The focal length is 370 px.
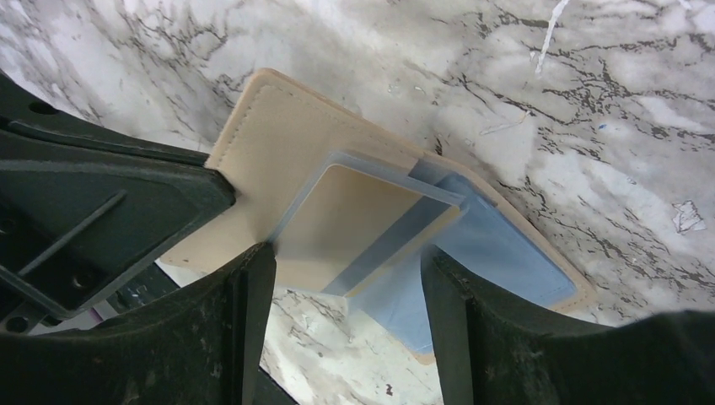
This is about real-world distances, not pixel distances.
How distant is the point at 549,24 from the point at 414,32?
5.0cm

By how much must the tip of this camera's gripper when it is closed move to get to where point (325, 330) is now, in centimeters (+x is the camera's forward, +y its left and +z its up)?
(9.5, 1.8, -6.5)

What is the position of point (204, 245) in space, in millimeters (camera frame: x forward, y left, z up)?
(141, 60, -16)

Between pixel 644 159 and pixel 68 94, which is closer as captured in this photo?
pixel 644 159

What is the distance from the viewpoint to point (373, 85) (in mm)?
165

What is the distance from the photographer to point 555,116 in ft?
0.441

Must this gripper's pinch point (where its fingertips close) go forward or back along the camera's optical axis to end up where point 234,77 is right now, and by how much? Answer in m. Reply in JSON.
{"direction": "forward", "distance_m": 0.054}

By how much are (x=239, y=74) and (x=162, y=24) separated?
6.5 centimetres

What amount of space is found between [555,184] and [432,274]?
0.064 metres

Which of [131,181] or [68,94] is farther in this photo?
[68,94]

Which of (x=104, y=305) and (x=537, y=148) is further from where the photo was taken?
(x=104, y=305)

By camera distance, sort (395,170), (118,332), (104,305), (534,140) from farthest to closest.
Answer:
(104,305) > (534,140) > (395,170) > (118,332)

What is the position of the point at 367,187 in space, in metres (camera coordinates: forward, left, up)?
(0.120, -0.002, 0.005)

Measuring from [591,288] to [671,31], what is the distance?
0.096 m

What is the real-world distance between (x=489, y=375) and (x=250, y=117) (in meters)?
0.086

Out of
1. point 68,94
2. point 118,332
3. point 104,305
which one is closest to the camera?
point 118,332

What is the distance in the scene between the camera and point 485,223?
0.153 meters

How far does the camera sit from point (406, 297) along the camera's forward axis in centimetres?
18.7

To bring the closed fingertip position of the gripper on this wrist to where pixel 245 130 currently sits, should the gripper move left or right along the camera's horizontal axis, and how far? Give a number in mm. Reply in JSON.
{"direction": "left", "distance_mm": 28}

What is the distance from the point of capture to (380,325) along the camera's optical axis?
212mm

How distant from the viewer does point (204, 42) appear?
0.205 meters

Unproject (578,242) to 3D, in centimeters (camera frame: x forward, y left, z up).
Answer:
(14.6, -8.8, -1.5)

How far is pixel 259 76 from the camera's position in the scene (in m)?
0.096

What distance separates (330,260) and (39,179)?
0.103m

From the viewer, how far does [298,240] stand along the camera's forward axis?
0.447 feet

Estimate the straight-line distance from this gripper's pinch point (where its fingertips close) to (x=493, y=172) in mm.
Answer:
69

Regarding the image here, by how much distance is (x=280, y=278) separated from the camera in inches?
6.09
